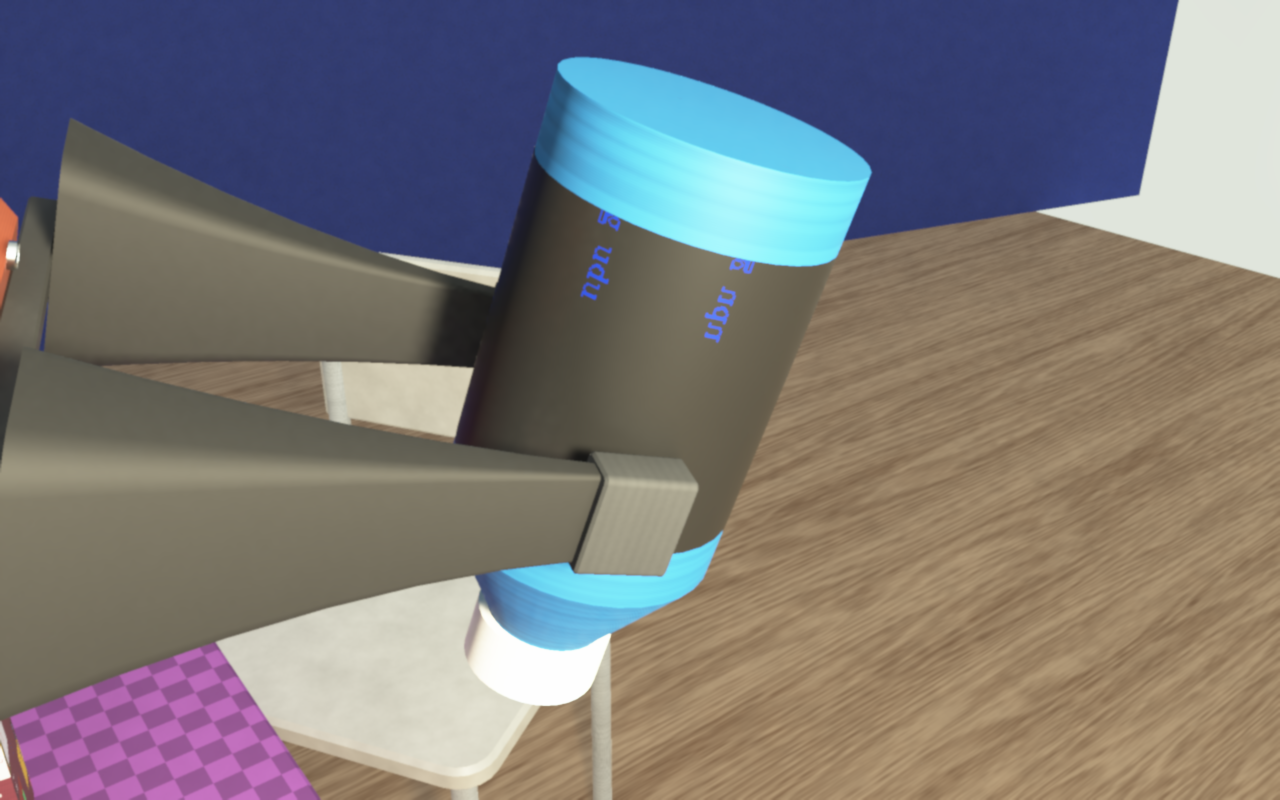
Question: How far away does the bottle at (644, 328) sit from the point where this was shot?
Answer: 18.5 cm

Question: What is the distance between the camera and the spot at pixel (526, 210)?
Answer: 19.6 cm

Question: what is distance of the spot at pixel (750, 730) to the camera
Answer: 186.4 cm

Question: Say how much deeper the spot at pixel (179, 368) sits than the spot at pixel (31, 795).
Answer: 262.0 cm

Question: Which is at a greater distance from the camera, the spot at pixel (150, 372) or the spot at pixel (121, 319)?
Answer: The spot at pixel (150, 372)

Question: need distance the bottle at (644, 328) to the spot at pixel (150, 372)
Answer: 322.9 cm

